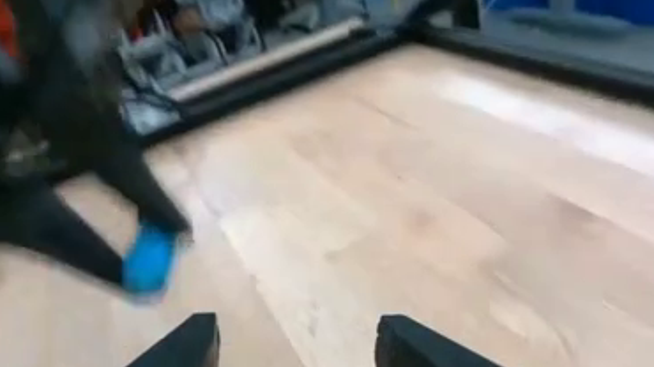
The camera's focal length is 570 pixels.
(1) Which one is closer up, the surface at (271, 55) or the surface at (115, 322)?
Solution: The surface at (115, 322).
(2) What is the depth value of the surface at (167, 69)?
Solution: 84.8 inches.
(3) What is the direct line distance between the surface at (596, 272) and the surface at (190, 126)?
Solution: 17.0 inches.
